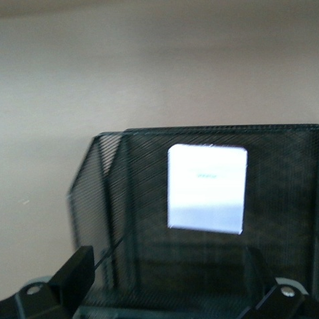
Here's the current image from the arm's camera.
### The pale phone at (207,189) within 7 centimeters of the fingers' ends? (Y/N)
N

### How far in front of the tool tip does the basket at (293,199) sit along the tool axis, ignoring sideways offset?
The basket at (293,199): 0.155 meters.

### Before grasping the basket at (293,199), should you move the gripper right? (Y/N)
Y

